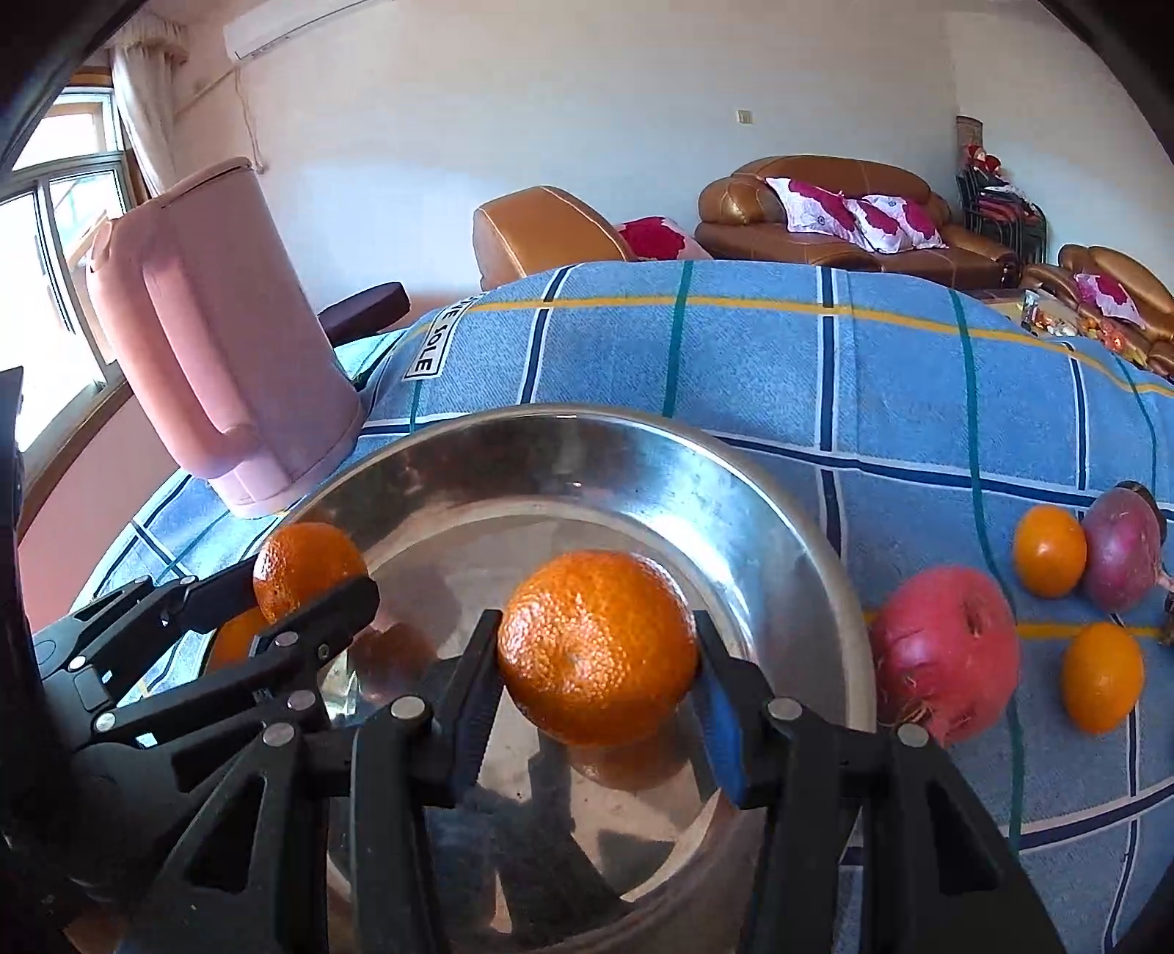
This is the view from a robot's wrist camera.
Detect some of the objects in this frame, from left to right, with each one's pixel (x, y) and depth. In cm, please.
brown leather sofa: [536, 230], 100.0 cm
metal basin: [554, 847], 10.2 cm
pink floral pillow: [651, 238], 155.6 cm
brown leather sofa: [741, 217], 182.1 cm
pink floral pillow: [808, 208], 160.9 cm
pink floral pillow: [884, 234], 160.4 cm
pink floral pillow: [920, 227], 169.9 cm

